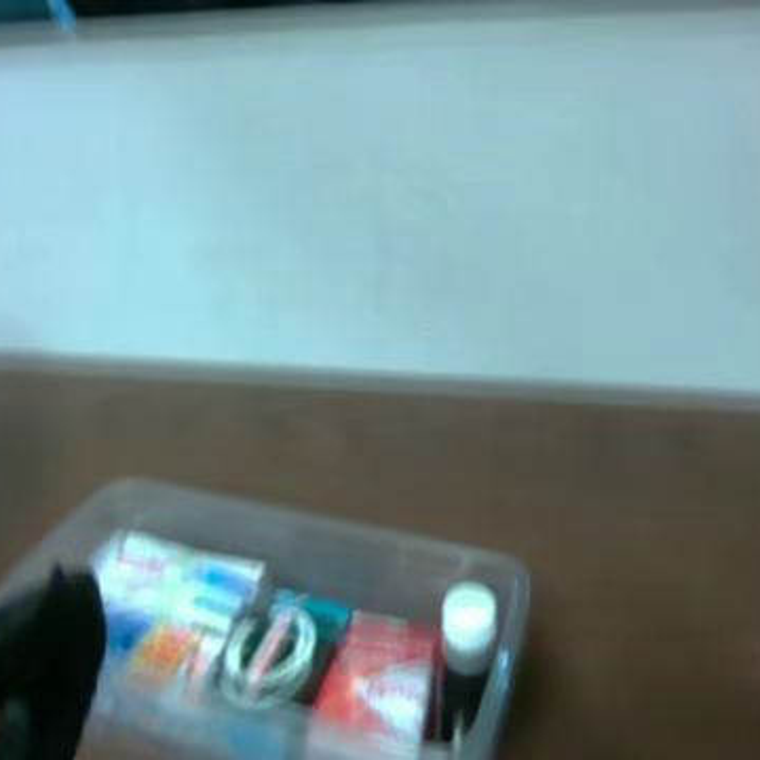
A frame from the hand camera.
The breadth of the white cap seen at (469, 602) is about 28 millimeters.
